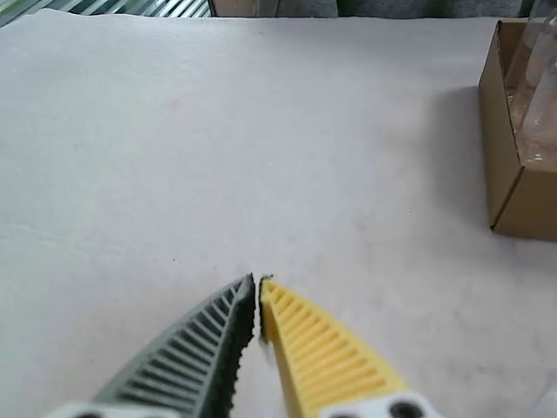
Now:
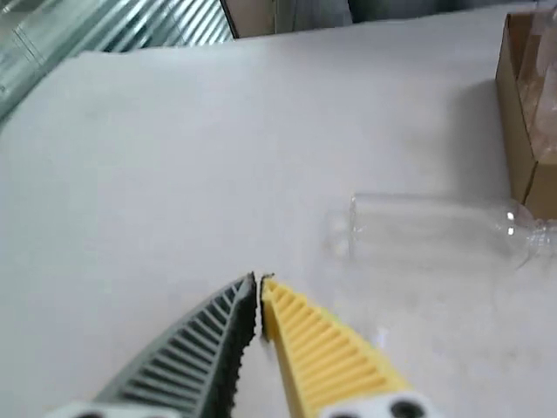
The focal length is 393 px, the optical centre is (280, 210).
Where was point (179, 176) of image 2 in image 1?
[137, 150]
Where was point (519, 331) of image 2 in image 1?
[488, 342]
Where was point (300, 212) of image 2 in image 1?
[268, 200]
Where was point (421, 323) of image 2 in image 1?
[388, 326]
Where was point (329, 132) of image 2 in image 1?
[306, 120]
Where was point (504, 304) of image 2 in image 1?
[474, 312]
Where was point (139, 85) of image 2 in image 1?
[104, 50]
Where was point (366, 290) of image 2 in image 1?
[332, 287]
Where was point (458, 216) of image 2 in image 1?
[432, 219]
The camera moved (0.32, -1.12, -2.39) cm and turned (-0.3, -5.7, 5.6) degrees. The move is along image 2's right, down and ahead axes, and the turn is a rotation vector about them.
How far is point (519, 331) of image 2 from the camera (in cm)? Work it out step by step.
In image 1: (488, 342)
Lens distortion: small
With the camera's turn undone = (488, 342) rotated by (0.3, 5.7, -5.6) degrees = (553, 324)
Disparity in x = 553 - 519 = 34 px
Pixels from centre = 553 - 280 = 273 px
Depth = (focal length * move right - pixels from centre * move ahead) / disparity = (393 * 0.32 - 273 * (-2.39)) / 34 = (125.76 - (-652.47)) / 34 = 778.23 / 34 = 22.9 cm
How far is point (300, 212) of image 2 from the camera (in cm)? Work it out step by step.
In image 1: (268, 200)
Lens distortion: small
With the camera's turn undone = (268, 200) rotated by (0.3, 5.7, -5.6) degrees = (306, 197)
Disparity in y = 197 - 212 = -15 px
Pixels from centre = 197 - 210 = -13 px
Depth = (focal length * move down - pixels from centre * move ahead) / disparity = (393 * (-1.12) - (-13) * (-2.39)) / (-15) = (-440.16 - 31.07) / (-15) = -471.23 / (-15) = 31.4 cm
